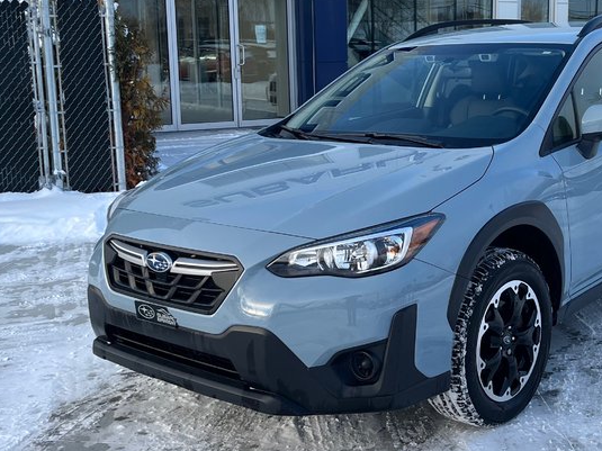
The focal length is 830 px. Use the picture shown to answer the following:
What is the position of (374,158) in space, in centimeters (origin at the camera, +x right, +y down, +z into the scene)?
(33, -30, 374)

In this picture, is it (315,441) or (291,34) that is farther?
(291,34)

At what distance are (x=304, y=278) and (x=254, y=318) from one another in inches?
9.0

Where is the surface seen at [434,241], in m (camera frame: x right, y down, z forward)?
(0.52, 0.06, 3.19)

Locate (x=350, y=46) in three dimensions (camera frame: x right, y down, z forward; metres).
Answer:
(0.92, -3.32, 15.36)

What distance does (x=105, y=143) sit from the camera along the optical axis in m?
9.12

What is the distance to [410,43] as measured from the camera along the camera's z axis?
512 cm

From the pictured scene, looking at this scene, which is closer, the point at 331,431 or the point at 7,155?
the point at 331,431

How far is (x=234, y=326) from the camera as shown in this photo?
3.14m

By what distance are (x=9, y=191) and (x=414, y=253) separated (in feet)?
22.1

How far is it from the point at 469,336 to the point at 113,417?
1739 mm

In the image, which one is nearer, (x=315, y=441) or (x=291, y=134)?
(x=315, y=441)

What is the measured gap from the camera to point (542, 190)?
368 cm

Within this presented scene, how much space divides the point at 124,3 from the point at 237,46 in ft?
6.76

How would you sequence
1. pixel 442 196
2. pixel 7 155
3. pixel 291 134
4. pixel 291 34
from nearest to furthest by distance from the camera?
pixel 442 196 → pixel 291 134 → pixel 7 155 → pixel 291 34

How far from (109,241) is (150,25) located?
35.2 ft

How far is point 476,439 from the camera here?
3.58 meters

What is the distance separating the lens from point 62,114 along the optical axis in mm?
8949

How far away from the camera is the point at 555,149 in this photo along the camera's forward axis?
3.86 metres

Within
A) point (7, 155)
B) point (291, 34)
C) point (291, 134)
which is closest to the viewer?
point (291, 134)

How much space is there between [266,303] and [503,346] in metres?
1.13

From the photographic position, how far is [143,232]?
11.6 feet

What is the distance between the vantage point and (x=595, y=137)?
3.93 meters
